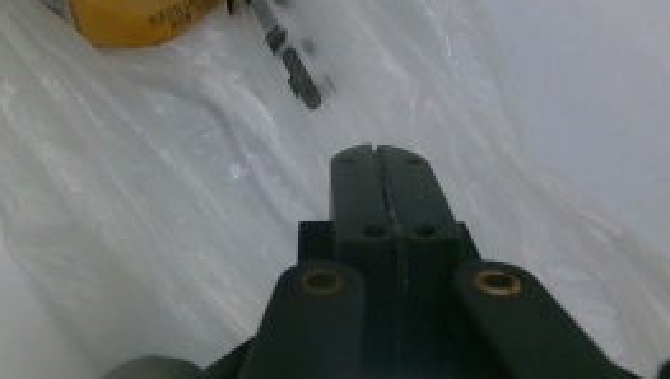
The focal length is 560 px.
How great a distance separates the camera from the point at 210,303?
0.517 feet

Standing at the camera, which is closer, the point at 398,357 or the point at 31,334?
the point at 398,357

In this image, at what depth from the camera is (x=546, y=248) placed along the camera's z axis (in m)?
0.17

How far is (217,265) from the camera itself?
0.16 metres

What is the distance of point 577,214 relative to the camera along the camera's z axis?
0.17 meters

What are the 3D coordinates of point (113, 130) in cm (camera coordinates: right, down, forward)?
(-7.0, -1.9, 17.4)

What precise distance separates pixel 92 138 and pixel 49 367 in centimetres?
6.8

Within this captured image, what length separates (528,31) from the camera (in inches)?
7.84

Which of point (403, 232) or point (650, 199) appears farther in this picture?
point (650, 199)

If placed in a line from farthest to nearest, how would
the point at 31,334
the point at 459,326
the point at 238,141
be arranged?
the point at 238,141, the point at 31,334, the point at 459,326

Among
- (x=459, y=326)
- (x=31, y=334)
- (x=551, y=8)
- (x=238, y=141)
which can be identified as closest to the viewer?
(x=459, y=326)

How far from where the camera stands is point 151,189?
0.17 metres

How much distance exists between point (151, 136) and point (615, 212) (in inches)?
5.86

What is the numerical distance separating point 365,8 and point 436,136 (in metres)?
0.05

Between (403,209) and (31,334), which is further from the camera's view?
(31,334)

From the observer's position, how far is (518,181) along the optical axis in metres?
0.18

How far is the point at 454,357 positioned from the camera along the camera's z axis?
0.250 ft

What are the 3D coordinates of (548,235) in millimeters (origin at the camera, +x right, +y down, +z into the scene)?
(66, 14, 173)

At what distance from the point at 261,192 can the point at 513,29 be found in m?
0.11

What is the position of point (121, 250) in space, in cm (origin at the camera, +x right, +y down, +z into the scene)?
(-6.2, 1.8, 16.1)

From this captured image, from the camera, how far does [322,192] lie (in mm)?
171

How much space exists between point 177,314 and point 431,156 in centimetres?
9.1

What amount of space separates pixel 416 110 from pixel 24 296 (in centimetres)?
13.0
